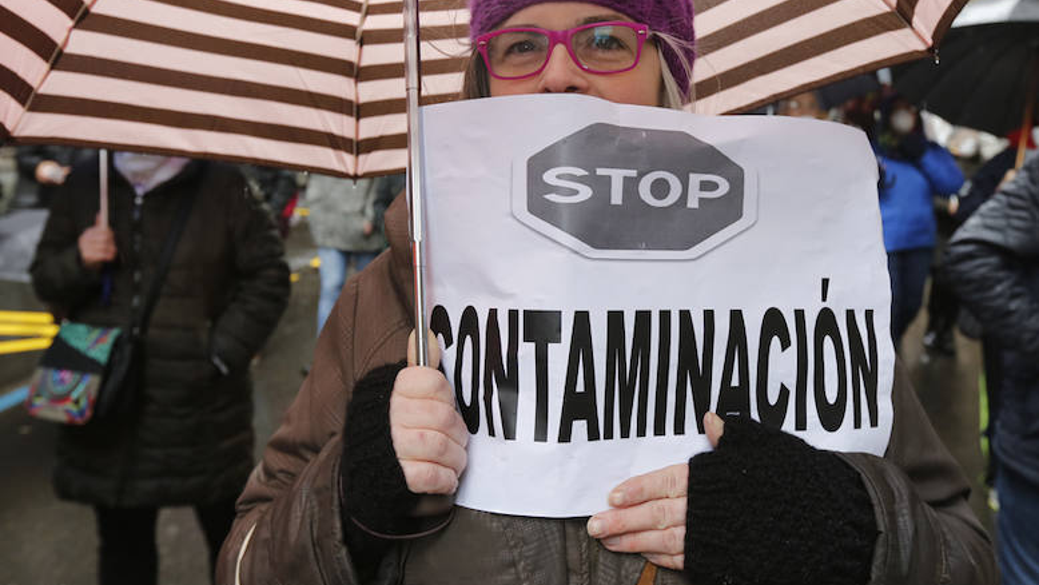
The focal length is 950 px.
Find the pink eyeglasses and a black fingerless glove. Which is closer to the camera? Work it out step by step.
Pink eyeglasses: pixel (577, 42), depth ≈ 74.9 cm
Black fingerless glove: pixel (374, 477), depth ≈ 61.2 cm
Depths: 61.2 < 74.9
Closer: black fingerless glove
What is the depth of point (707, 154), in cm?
66.5
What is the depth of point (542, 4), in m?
0.759
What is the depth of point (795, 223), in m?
0.682
